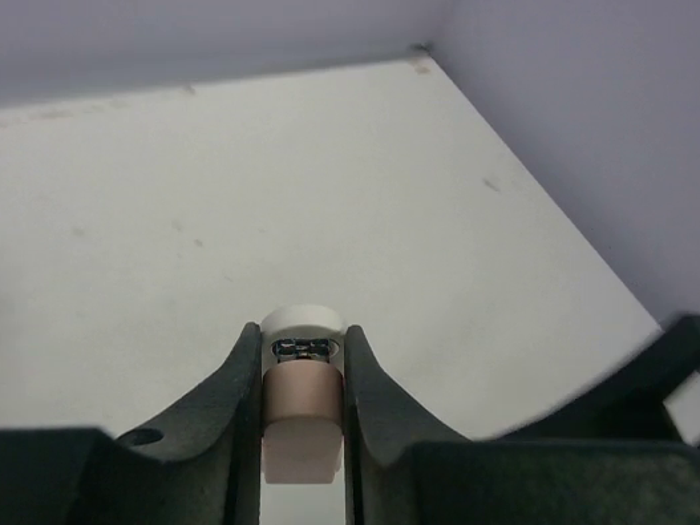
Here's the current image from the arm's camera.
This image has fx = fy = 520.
- Point [359, 158] to point [504, 286], how far in cm? Format: JSON
- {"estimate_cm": 24.5}
- Which is closer: point [35, 245], point [504, 286]? Format: JSON
- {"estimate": "point [35, 245]"}
- Tell me how far into the scene point [11, 149] sits, measured from the camera. (Unit: cm) Format: JSON
- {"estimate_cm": 48.0}
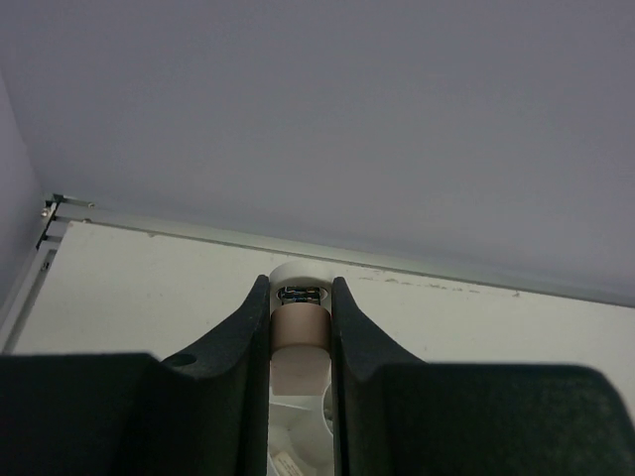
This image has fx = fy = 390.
- Point [260, 392] to point [432, 182], how far in cm? Format: JSON
- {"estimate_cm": 43.3}
- Which is closer: point [346, 137], point [145, 201]? Format: JSON
- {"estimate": "point [346, 137]"}
- Tell me how far into the scene point [188, 334] sits, measured from the camera. (Unit: cm) Format: JSON
- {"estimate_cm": 42.0}
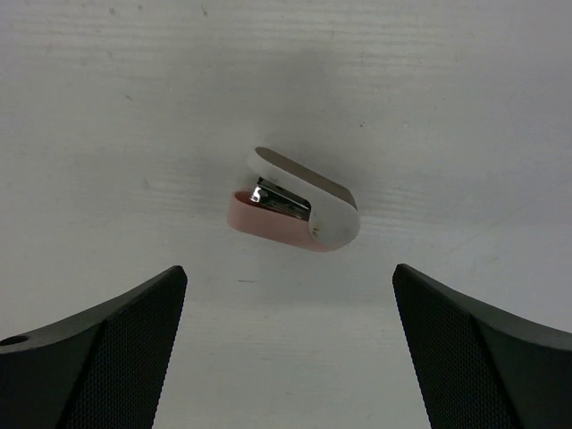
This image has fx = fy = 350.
- Point [74, 407] to point [43, 90], how far in cm? Format: JSON
- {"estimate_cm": 17.2}
- Which is closer: point [385, 219], point [74, 407]? Format: JSON
- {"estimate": "point [74, 407]"}
- Tell me how far into the scene point [43, 90] sits, measured from the camera. (Unit: cm) Format: JSON
- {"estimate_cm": 17.9}
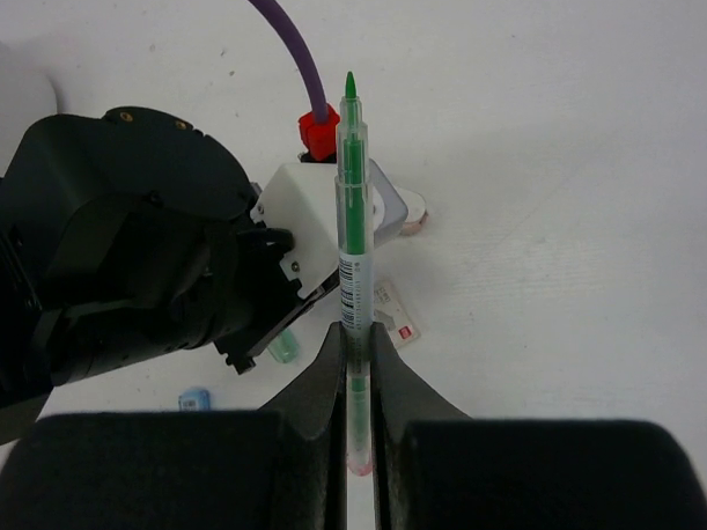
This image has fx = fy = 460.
- Point [624, 329] to point [155, 383], how far in cm? Format: JSON
- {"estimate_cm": 41.1}
- Which is closer: point [356, 353], point [679, 85]? Format: JSON
- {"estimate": "point [356, 353]"}
- Tell me how far into the scene point [652, 7] sits, measured from the camera. (Unit: cm) Format: JSON
- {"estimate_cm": 36.3}
